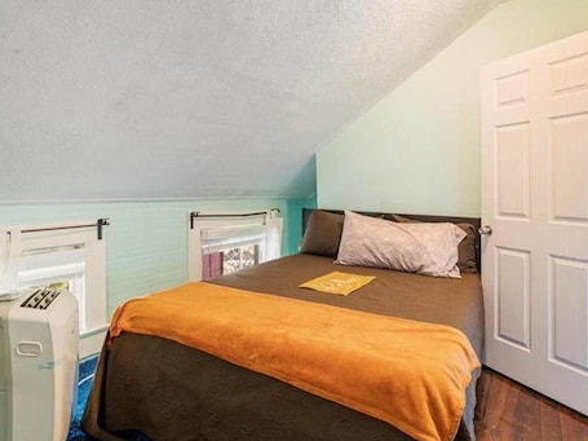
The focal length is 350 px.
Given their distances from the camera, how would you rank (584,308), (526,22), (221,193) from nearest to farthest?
(584,308), (526,22), (221,193)

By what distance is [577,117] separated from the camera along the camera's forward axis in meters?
1.70

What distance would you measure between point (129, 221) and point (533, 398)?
2644 mm

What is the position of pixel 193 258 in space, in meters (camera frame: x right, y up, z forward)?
(-0.83, -0.30, 2.85)

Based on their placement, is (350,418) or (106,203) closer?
(350,418)

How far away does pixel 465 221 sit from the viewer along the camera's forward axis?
240cm

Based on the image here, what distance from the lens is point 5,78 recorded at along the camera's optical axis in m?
1.26

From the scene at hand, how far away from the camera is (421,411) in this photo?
0.92m

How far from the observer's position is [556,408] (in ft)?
5.99

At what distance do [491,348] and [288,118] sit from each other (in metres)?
1.96

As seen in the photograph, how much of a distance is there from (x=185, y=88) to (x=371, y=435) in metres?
1.65

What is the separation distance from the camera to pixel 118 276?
2.36 meters

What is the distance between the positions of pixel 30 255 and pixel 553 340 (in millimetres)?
2867

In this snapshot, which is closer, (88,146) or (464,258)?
(88,146)

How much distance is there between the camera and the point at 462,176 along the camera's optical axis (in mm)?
2470

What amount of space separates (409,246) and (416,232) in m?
0.12

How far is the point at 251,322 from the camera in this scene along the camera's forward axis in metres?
1.31

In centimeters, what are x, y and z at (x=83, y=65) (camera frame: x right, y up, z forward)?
(-86, 63, 136)

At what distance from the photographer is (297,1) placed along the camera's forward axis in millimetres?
1516

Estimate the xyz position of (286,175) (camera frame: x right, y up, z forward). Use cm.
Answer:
(-8, 44, 329)

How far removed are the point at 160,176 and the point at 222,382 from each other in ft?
5.01

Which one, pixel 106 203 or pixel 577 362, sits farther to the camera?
pixel 106 203

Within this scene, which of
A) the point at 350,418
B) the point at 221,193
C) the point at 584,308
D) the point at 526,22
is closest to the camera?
the point at 350,418
